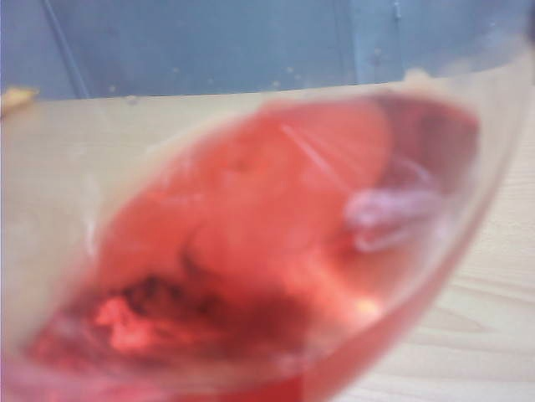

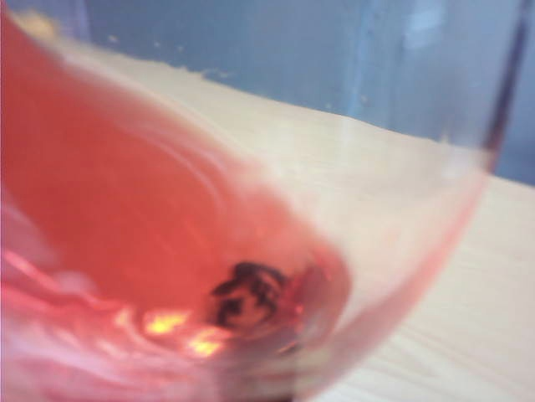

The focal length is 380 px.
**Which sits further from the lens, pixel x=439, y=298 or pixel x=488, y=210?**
Pixel x=488, y=210.

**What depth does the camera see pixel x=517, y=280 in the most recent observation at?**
Around 359 millimeters.

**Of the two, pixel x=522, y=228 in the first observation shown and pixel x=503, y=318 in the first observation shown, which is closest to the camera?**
Pixel x=503, y=318 in the first observation shown.

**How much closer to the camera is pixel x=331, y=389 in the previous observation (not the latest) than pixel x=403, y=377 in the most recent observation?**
96 millimeters.

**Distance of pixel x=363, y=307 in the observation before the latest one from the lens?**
Around 193 millimeters.

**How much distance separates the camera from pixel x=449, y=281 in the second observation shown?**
Around 349 millimeters.

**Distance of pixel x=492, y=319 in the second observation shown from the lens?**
Around 316 millimeters.

